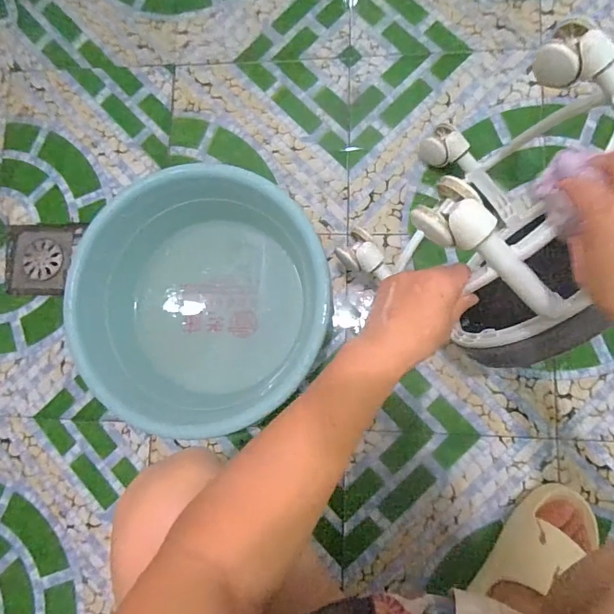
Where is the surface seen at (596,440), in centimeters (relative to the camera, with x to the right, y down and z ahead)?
(40.7, 18.8, 60.1)

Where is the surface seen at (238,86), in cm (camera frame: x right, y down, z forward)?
(-11.3, -36.2, 70.1)

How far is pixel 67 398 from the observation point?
67.0 centimetres

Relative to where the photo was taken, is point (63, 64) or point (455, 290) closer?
point (455, 290)

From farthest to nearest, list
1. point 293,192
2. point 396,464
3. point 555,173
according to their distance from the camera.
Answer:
point 293,192 → point 396,464 → point 555,173

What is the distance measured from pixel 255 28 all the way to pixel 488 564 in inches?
35.49

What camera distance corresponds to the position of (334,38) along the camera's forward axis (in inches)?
27.81

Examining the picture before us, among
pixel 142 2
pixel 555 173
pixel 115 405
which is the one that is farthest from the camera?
pixel 142 2

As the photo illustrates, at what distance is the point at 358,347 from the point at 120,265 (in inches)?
16.42

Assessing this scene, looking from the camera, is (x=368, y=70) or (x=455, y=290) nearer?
(x=455, y=290)

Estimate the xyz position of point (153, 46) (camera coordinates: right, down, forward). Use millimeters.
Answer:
(-264, -447, 734)

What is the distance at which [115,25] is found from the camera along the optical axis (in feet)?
2.452

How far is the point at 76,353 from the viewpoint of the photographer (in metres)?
0.554

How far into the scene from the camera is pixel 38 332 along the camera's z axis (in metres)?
0.694

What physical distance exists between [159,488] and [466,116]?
2.169 feet

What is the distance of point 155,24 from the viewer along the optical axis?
0.739 meters

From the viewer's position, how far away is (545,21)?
677 millimetres

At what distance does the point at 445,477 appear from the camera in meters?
0.611

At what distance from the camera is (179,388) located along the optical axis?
606 millimetres

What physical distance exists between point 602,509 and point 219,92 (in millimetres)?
850

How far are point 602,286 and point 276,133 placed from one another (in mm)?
548

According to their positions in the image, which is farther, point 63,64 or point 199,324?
point 63,64

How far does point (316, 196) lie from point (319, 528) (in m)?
0.501
